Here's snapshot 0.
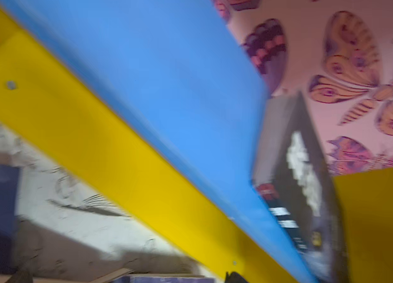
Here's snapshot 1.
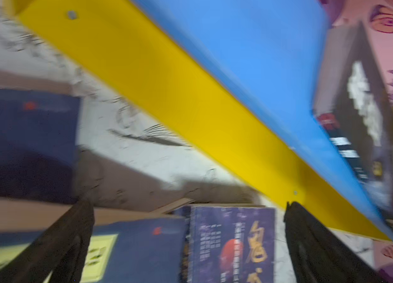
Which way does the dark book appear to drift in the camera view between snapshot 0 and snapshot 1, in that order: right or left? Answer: right
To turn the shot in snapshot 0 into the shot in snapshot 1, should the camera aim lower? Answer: yes
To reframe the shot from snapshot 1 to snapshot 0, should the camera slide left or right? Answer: right
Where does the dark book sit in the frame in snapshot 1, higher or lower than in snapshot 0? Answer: higher
